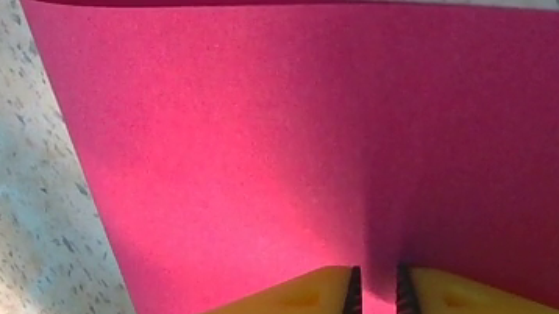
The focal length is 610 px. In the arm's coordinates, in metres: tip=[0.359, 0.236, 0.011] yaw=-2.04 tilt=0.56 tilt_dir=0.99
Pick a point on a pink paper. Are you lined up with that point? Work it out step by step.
Pink paper: pixel (266, 139)
Spot straight below the gripper: (383, 291)
Gap right in the picture ≈ -0.019 m
Gap up in the picture ≈ 0.022 m
Picture right, in the arm's axes = (cos(yaw), sin(yaw)) = (cos(-2.04), sin(-2.04)) = (-0.452, -0.892)
Picture up, in the arm's axes = (-sin(yaw), cos(yaw)) = (0.892, -0.452)
Move = gap right * picture right + gap up * picture up = -0.019 * (-0.452, -0.892) + 0.022 * (0.892, -0.452) = (0.028, 0.007) m
New position = tip + move = (0.359, 0.236) + (0.028, 0.007) = (0.387, 0.243) m
Length of the move = sqrt(0.028^2 + 0.007^2) = 0.029 m
Lined up (within 0.02 m)? 0.029 >= 0.02, so no
